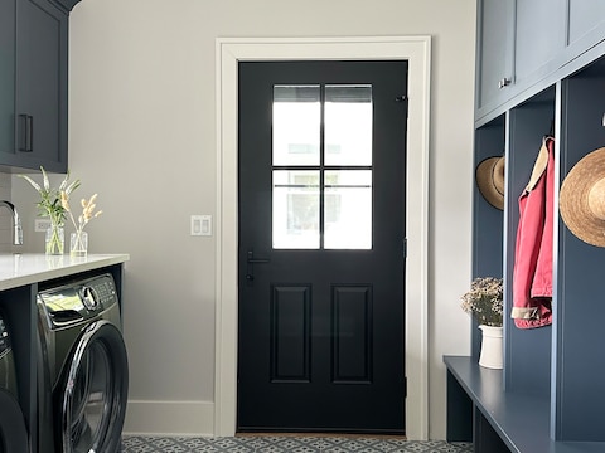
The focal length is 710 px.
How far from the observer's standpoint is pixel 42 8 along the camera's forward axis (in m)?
3.29

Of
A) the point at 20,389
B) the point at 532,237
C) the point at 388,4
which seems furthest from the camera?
the point at 388,4

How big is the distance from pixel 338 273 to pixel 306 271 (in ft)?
0.52

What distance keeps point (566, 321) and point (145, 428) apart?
223 cm

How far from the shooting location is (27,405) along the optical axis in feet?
6.88

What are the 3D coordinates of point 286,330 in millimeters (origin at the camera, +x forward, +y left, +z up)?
(3584, 79, -522)

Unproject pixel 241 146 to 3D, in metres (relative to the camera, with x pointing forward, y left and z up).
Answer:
(3.58, 0.31, 0.40)

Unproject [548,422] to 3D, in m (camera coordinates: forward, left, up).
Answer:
(2.42, -0.84, -0.67)

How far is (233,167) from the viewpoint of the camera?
353 cm

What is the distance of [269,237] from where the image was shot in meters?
3.58

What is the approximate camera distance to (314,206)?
3.57 meters

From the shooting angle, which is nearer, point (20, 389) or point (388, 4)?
point (20, 389)

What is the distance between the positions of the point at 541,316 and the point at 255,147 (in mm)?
1626

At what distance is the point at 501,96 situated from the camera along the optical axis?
9.65 ft

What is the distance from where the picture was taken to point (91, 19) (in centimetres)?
358

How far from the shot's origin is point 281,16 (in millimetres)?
3510

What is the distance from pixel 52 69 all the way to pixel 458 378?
2.37 metres

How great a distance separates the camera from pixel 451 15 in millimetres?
3476

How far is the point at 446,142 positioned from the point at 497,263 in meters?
0.64

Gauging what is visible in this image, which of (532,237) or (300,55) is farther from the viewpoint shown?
(300,55)

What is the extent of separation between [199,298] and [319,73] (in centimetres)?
127

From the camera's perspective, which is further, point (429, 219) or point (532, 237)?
point (429, 219)

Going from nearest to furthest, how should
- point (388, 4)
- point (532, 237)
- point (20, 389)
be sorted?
1. point (20, 389)
2. point (532, 237)
3. point (388, 4)
